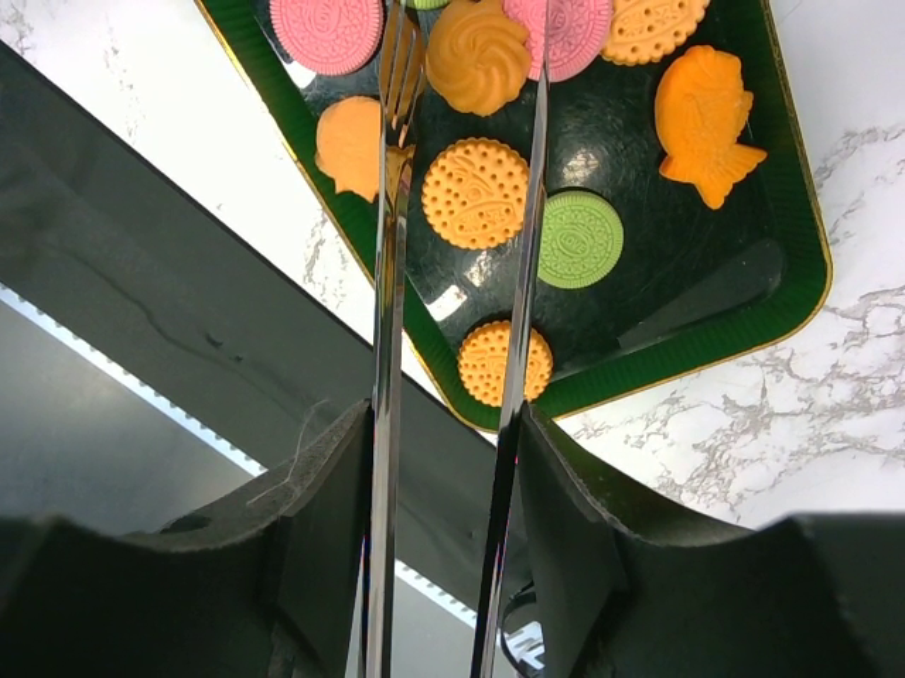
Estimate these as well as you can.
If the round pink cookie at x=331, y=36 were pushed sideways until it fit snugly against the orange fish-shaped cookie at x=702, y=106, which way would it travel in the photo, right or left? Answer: Right
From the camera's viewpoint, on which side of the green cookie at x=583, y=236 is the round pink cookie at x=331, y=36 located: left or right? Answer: Left
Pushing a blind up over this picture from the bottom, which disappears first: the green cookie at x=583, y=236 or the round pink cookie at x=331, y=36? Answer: The green cookie
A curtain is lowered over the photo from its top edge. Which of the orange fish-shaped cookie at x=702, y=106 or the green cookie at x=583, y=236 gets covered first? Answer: The orange fish-shaped cookie
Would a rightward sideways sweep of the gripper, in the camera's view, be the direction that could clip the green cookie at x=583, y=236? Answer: Yes
